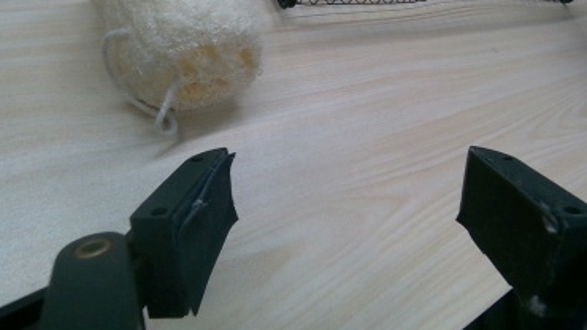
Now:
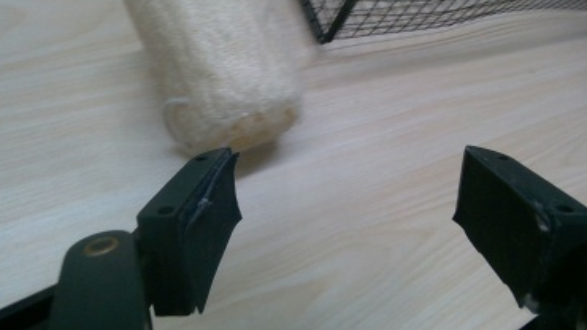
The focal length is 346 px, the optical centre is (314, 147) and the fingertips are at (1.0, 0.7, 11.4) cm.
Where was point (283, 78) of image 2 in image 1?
[238, 10]
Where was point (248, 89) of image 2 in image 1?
[198, 14]
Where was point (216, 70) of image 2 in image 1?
out of view
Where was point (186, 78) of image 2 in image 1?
[127, 3]
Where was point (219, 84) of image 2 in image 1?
[165, 8]
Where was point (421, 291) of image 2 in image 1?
[397, 259]
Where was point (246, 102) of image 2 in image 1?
[196, 29]
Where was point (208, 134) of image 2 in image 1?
[154, 68]
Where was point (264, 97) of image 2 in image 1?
[216, 25]
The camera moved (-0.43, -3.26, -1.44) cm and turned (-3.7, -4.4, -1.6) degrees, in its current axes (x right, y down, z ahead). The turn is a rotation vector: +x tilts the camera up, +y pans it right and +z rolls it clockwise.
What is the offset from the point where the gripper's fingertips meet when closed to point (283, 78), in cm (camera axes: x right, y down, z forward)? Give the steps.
Same point in image 1: (238, 10)
Lens distortion: small
Corrected for the turn = (238, 10) rotated by (3.7, 4.4, 1.6) degrees = (268, -16)
Shift in y = -16 - 78 = -94 px
Pixels from centre = -16 - 147 = -163 px
Depth = (focal length × move down - pixels from centre × move ahead) / shift = (346 × (-3.26) - (-163) × (-1.44)) / (-94) = (-1127.96 - 234.72) / (-94) = -1362.68 / (-94) = 14.5 cm
Right of the camera = (x - centre x) × depth / focal length = (283 - 314) × 14.5 / 346 = -1.3 cm
Down from the camera = (y - centre y) × depth / focal length = (78 - 147) × 14.5 / 346 = -2.9 cm
Offset = (right, down, depth) - fingertips = (-1.3, -2.9, 14.5) - (1.0, 0.7, 11.4) = (-2.3, -3.6, 3.1) cm
Is that point where the fingertips would close? no
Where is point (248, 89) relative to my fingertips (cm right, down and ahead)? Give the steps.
Same point in image 1: (198, 14)
Lens distortion: small
Corrected for the turn = (198, 14) rotated by (3.7, 4.4, 1.6) degrees = (228, -12)
Shift in y = -12 - 89 = -101 px
Pixels from centre = -12 - 147 = -159 px
Depth = (focal length × move down - pixels from centre × move ahead) / shift = (346 × (-3.26) - (-159) × (-1.44)) / (-101) = (-1127.96 - 228.96) / (-101) = -1356.92 / (-101) = 13.4 cm
Right of the camera = (x - centre x) × depth / focal length = (248 - 314) × 13.4 / 346 = -2.6 cm
Down from the camera = (y - centre y) × depth / focal length = (89 - 147) × 13.4 / 346 = -2.2 cm
Offset = (right, down, depth) - fingertips = (-2.6, -2.2, 13.4) - (1.0, 0.7, 11.4) = (-3.6, -2.9, 2.0) cm
Is that point where the fingertips would close? no
